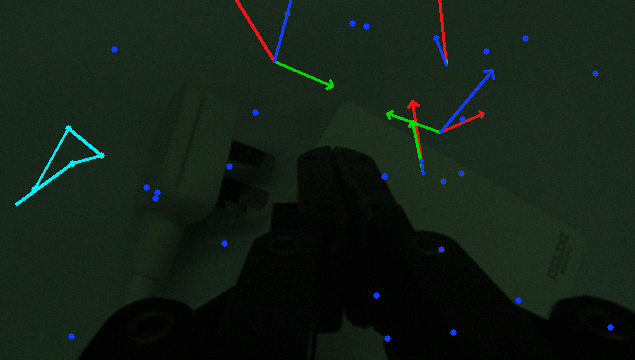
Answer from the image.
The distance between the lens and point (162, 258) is 10.9 cm.
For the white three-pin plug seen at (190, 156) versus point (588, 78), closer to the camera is the white three-pin plug seen at (190, 156).
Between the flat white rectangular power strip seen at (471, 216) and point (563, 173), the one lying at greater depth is point (563, 173).
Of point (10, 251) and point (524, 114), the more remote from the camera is point (524, 114).
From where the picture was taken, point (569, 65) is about 17.5 cm away.
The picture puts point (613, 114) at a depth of 17.1 cm.
